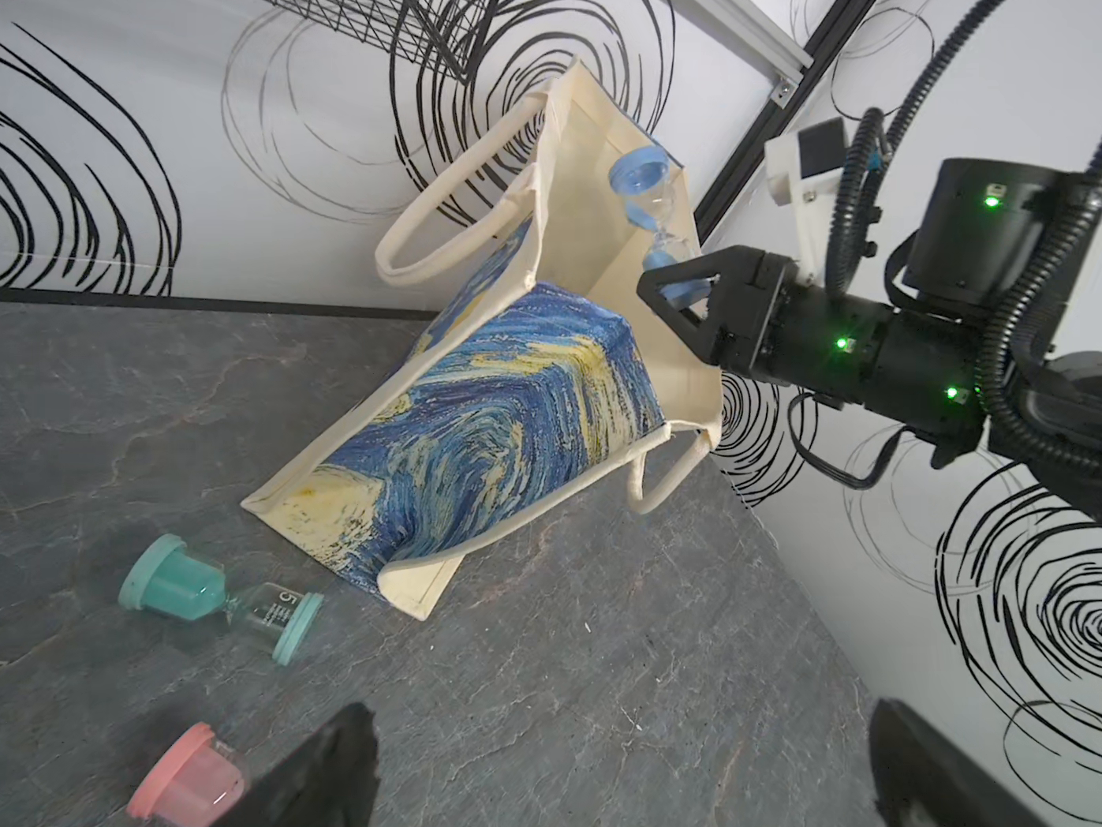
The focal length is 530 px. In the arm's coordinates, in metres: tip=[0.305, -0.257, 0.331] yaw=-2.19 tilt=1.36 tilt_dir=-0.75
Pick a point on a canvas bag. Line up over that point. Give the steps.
Canvas bag: pixel (312, 499)
Spot straight below the gripper: below the picture
Offset right in the picture ≈ -0.088 m
Offset up in the picture ≈ 0.229 m
Picture right, in the arm's axes = (cos(yaw), sin(yaw)) = (cos(-2.19), sin(-2.19)) = (-0.580, -0.814)
Picture up, in the arm's axes = (-sin(yaw), cos(yaw)) = (0.814, -0.580)
Move = offset right × picture right + offset up × picture up = -0.088 × (-0.580, -0.814) + 0.229 × (0.814, -0.580) = (0.237, -0.061) m
Goal = tip + move = (0.305, -0.257) + (0.237, -0.061) = (0.542, -0.318) m
Length of the move = √(0.237² + (-0.061)²) = 0.245 m
Lined up already (within 0.02 m)? 0.245 ≥ 0.02, so no
